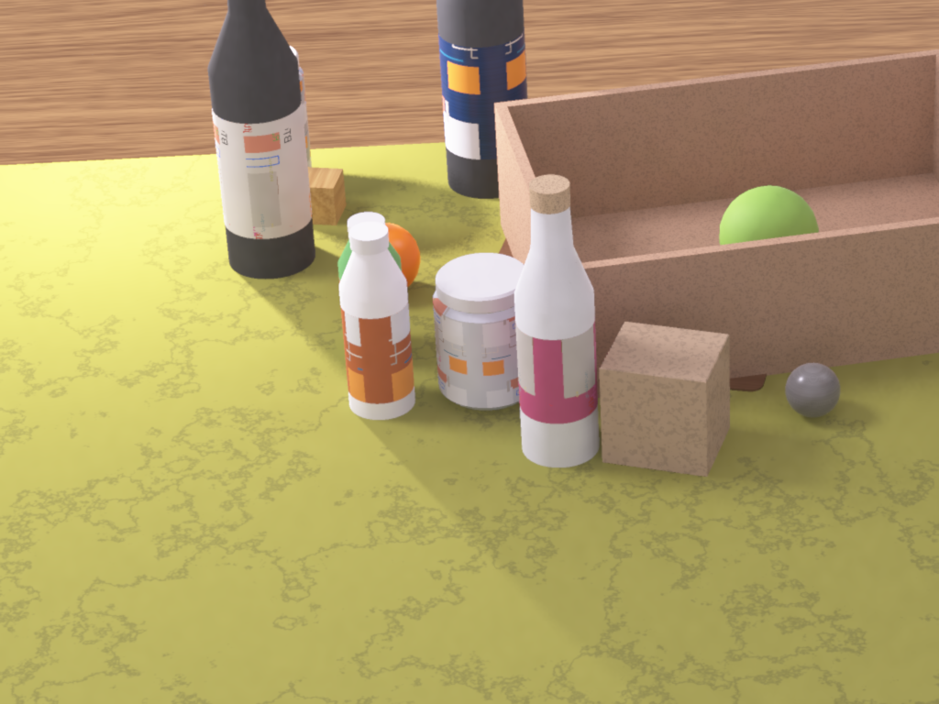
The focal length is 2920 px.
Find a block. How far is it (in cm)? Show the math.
Pixel: (326, 194)
Edge pixels: (325, 168), (330, 225)
Apparent span = √((330 − 325)² + (225 − 168)²) = 57 px
True span ≈ 5.1 cm
Depth = focal length × true span / apparent span = 2920 × 5.1 / 57 = 261.3 cm
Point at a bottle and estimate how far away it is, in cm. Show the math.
Pixel: (376, 327)
Edge pixels: (368, 222), (383, 419)
Apparent span = √((383 − 368)² + (419 − 222)²) = 198 px
True span ≈ 16.3 cm
Depth = focal length × true span / apparent span = 2920 × 16.3 / 198 = 240.4 cm
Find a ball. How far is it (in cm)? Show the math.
Pixel: (812, 390)
Edge pixels: (786, 390), (840, 390)
Apparent span = 840 − 786 = 54 px
True span ≈ 4.2 cm
Depth = focal length × true span / apparent span = 2920 × 4.2 / 54 = 227.1 cm
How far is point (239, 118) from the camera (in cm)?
243.4
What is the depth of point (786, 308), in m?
2.308
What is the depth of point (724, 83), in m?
2.527
